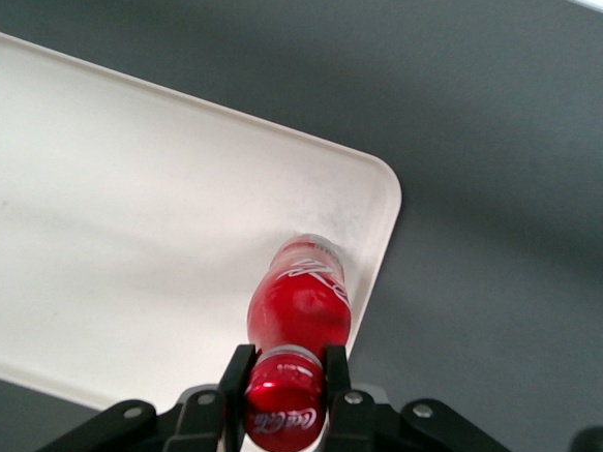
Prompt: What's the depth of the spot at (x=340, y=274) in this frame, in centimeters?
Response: Approx. 24.6 cm.

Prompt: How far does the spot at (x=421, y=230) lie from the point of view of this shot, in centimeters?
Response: Approx. 32.9 cm.

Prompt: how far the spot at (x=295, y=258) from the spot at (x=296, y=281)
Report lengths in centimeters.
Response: Approx. 3.6 cm.

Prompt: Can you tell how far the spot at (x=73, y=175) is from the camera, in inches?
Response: Approx. 13.0 in.

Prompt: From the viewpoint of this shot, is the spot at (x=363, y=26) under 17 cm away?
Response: Nope.

